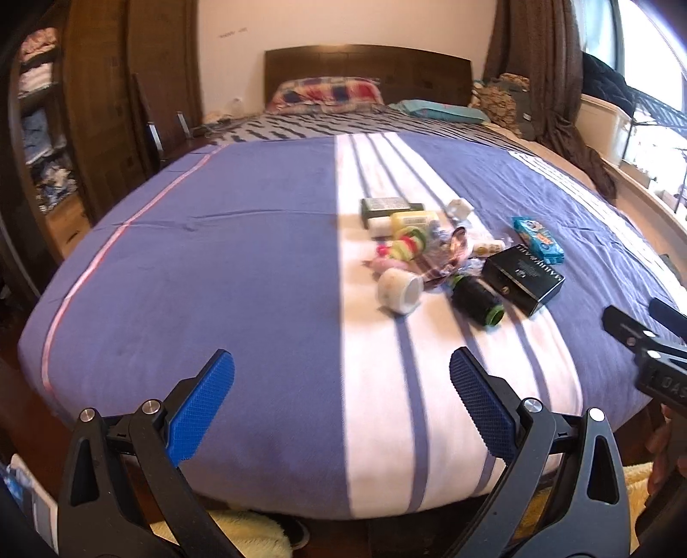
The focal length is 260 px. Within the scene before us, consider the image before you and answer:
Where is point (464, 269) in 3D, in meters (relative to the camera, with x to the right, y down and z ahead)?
(0.120, -0.007, 0.248)

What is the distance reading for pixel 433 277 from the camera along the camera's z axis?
23.2 centimetres

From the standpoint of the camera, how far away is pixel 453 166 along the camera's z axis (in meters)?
0.528

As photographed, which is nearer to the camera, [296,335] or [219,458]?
[219,458]

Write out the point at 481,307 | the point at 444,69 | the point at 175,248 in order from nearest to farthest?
the point at 481,307, the point at 175,248, the point at 444,69

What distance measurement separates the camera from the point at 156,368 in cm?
17.1

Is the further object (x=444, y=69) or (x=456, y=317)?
(x=444, y=69)

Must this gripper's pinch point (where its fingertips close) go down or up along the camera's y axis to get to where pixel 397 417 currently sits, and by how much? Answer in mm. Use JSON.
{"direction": "down", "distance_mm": 56}

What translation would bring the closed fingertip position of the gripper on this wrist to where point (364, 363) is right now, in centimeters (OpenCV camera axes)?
(1.4, 2.7, 5.1)

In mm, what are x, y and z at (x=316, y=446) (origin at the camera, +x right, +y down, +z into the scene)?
(-18, 107, 141)

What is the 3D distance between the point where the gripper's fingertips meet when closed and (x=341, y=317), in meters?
0.084

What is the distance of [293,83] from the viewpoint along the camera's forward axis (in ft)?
4.040

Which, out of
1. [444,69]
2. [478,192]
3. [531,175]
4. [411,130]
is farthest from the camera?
[444,69]

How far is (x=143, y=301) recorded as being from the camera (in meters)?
0.226

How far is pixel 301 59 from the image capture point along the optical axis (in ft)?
4.309

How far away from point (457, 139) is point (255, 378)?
0.969 m

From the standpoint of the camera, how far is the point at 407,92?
1.452 m

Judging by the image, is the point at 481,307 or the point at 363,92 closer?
the point at 481,307

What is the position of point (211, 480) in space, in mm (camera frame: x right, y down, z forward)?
(-93, 141, 124)

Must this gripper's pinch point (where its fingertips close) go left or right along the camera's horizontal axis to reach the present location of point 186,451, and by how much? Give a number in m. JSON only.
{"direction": "left", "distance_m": 0.051}

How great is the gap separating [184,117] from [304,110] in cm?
90.5

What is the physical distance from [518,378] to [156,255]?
419 mm

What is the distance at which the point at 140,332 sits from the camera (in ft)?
0.645

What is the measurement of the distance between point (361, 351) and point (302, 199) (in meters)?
0.272

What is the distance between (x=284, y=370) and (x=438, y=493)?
14.4 centimetres

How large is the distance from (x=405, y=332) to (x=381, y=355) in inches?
1.16

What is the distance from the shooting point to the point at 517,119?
114.0cm
